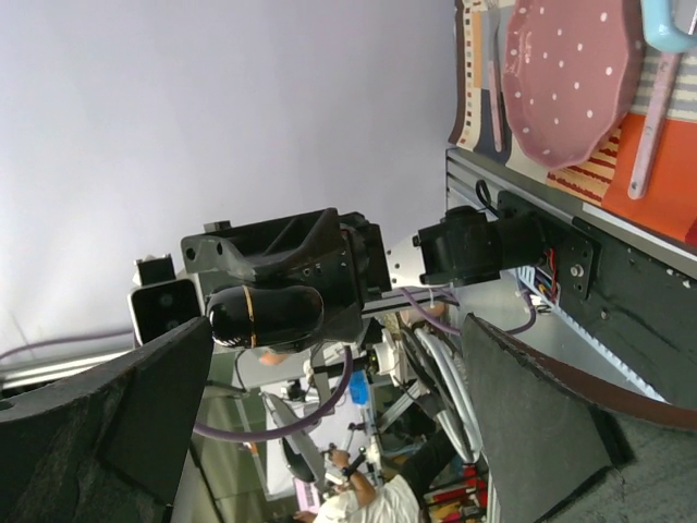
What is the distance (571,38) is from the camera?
0.396 metres

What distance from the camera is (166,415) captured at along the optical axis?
0.108 meters

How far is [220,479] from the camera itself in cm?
420.3

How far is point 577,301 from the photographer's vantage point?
47.1 cm

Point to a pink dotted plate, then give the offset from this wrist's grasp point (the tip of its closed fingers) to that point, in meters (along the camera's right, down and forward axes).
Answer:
(566, 76), offset (0.217, -0.204, 0.263)

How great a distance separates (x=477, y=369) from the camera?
132 millimetres

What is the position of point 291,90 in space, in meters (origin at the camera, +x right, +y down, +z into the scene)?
(-0.091, -0.278, 0.680)

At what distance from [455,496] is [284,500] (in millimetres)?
1886

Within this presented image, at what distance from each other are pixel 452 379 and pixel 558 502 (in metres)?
0.735

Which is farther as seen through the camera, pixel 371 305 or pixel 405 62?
pixel 371 305

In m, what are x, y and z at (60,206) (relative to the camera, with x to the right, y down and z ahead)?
(-0.477, -0.097, 0.699)

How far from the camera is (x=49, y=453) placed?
6.5cm

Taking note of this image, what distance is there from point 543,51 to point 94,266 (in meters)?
0.763

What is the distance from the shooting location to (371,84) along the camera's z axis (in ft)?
2.276

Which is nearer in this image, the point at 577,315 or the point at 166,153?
the point at 577,315

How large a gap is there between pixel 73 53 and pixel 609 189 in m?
0.713

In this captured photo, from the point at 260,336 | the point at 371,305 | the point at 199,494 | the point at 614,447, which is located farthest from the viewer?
the point at 199,494

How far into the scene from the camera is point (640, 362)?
393 millimetres
